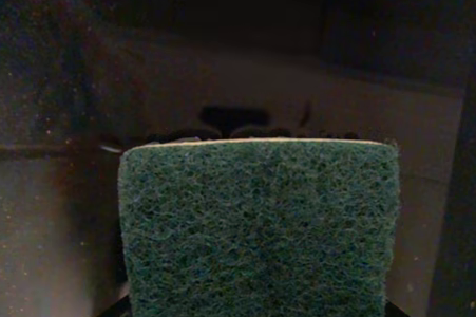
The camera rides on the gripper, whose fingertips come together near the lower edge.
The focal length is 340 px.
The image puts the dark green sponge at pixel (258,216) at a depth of 67 mm.
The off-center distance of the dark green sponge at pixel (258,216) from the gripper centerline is 2 mm right.
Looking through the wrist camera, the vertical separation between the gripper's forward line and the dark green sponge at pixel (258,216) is 37 mm up.
